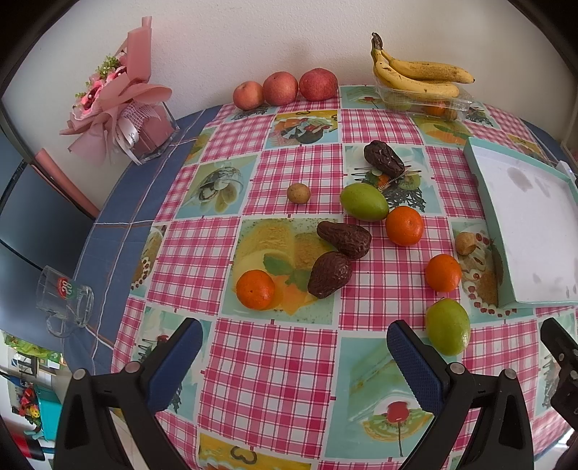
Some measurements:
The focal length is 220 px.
the point at (430, 121) vs the point at (465, 210) depth delta (millimetres) ... 76
the green fruit at (447, 325) distance from the point at (403, 214) (millimetres) ... 105
the point at (129, 195) to the checked tablecloth at (275, 361) straight line (millimetres) ... 461
Euclidean the point at (465, 210)–the point at (255, 253) (millimetres) ... 253
relative depth the checked tablecloth at (275, 361) wrt the green fruit at (447, 325) (millimetres) ... 47
distance from the point at (269, 234) to the point at (430, 121) (millimetres) ... 336
